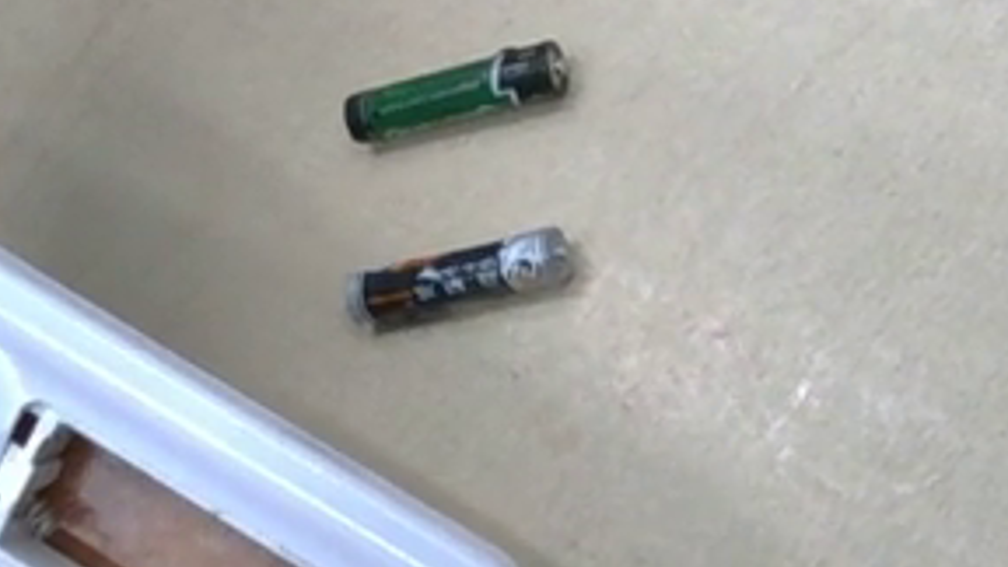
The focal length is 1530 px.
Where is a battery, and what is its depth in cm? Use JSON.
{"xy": [519, 267], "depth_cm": 26.6}
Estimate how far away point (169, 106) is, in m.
0.330
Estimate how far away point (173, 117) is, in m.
0.330
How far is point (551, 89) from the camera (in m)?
0.271
